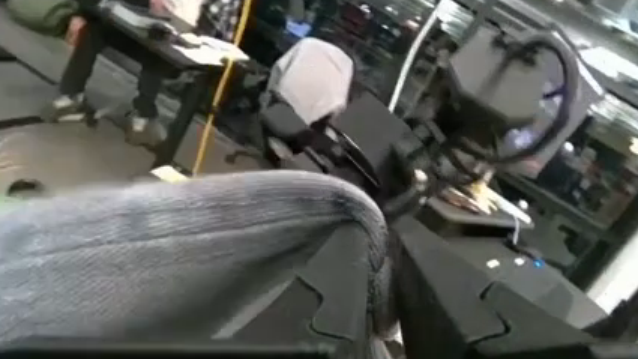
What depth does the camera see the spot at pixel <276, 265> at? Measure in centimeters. 11.4
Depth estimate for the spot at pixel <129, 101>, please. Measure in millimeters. 3218
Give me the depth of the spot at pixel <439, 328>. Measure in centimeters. 6.6
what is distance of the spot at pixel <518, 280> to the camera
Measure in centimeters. 123.4
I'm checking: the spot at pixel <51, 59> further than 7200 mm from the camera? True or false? False
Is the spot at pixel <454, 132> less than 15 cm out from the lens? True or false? False
